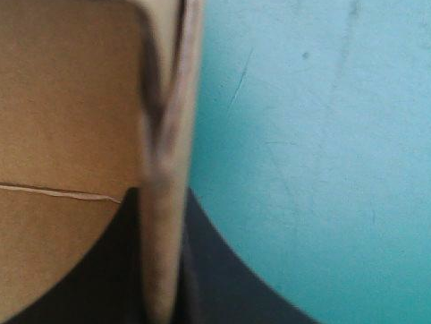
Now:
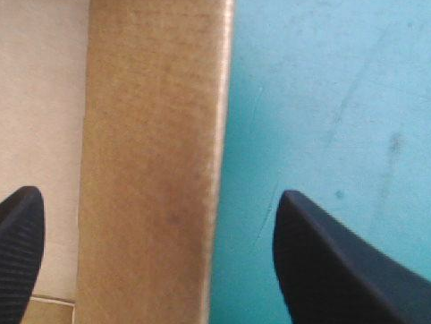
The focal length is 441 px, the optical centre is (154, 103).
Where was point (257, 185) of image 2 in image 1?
[234, 51]
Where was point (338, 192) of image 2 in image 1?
[305, 54]
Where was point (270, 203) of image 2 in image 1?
[245, 67]
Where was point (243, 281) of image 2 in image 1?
[221, 139]
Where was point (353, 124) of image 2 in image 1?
out of view
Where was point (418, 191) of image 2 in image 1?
[374, 50]
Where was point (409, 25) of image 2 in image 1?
out of view
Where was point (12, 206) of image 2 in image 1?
on the gripper
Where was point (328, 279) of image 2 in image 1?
on the gripper
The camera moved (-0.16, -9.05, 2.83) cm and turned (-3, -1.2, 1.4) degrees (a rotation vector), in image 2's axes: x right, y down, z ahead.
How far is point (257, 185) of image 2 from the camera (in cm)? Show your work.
In image 1: (234, 51)
Lens distortion: small
Corrected for the turn = (234, 51) rotated by (3, 1.2, -1.4) degrees = (243, 25)
Disparity in y = 25 - 185 = -160 px
Pixels from centre = 25 - 103 = -78 px
Depth = (focal length × move down - pixels from centre × move ahead) / disparity = (441 × (-9.05) - (-78) × 2.83) / (-160) = (-3991.05 - (-220.74)) / (-160) = -3770.31 / (-160) = 23.6 cm
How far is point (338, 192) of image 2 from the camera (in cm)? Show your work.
In image 1: (305, 54)
Lens distortion: small
Corrected for the turn = (305, 54) rotated by (3, 1.2, -1.4) degrees = (315, 26)
Disparity in y = 26 - 192 = -166 px
Pixels from centre = 26 - 103 = -77 px
Depth = (focal length × move down - pixels from centre × move ahead) / disparity = (441 × (-9.05) - (-77) × 2.83) / (-166) = (-3991.05 - (-217.91)) / (-166) = -3773.14 / (-166) = 22.7 cm
